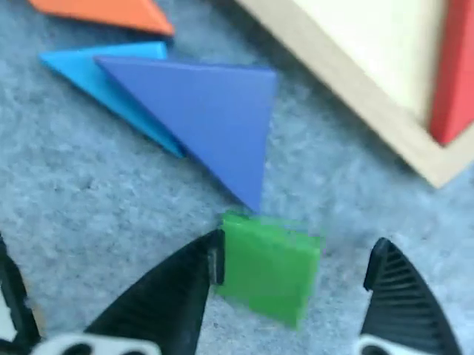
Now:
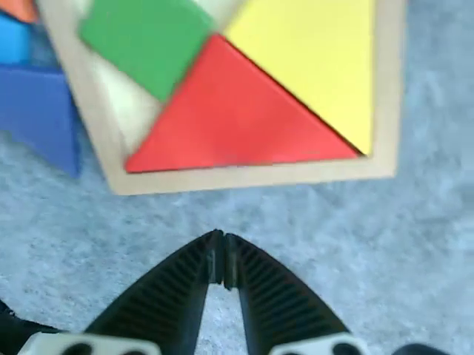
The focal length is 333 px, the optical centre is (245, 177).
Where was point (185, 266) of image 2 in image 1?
on the gripper
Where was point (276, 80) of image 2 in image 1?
out of view
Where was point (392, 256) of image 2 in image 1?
out of view
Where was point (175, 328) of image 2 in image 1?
on the gripper
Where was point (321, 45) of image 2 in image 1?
out of view
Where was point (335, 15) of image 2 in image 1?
out of view
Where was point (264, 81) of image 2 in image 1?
out of view
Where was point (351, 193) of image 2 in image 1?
out of view
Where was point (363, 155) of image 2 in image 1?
out of view
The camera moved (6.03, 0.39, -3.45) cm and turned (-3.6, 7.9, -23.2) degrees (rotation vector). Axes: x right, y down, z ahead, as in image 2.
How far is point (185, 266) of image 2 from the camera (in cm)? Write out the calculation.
In image 1: it moves with the camera, so can't triangulate
Depth by eye ≈ 10.3 cm
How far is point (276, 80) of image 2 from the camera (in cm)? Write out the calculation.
In image 1: out of view, so can't triangulate
Depth by eye ≈ 12.0 cm
